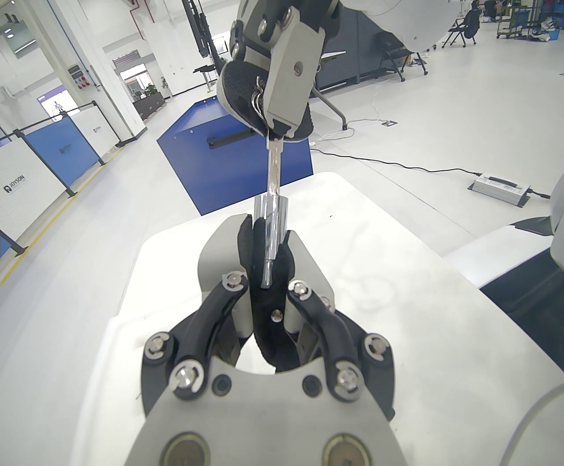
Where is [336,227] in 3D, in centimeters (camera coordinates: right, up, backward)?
(14.1, 2.1, -44.6)

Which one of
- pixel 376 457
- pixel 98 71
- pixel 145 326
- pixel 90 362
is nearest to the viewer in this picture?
pixel 376 457

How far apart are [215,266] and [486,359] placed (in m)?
0.323

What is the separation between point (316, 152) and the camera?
217.5 centimetres

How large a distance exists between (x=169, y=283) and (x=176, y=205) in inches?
71.98

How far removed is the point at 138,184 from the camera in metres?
2.819

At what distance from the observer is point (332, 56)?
6.160 ft

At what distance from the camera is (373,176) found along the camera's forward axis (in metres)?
1.616

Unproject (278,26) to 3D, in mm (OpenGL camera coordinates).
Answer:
(4, 101, -96)

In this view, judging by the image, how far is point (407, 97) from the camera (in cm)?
262.1

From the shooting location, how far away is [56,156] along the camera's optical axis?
3.221m

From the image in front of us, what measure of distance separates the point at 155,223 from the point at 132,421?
194.0 centimetres

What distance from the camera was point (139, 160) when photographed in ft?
12.231

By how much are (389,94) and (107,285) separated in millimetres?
3981

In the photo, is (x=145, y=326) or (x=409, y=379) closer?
(x=409, y=379)

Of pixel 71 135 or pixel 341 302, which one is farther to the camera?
pixel 71 135

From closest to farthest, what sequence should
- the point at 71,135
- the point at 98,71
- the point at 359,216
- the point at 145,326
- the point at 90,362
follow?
the point at 145,326, the point at 359,216, the point at 90,362, the point at 71,135, the point at 98,71

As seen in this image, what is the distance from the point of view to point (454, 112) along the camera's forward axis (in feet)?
6.672

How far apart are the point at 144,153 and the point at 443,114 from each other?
4632 mm

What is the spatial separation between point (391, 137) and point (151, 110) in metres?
6.706

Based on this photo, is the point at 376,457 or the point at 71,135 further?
the point at 71,135

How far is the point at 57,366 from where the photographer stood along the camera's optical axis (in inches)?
42.56

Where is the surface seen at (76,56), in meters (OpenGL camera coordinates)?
(-3.886, 3.612, -3.744)
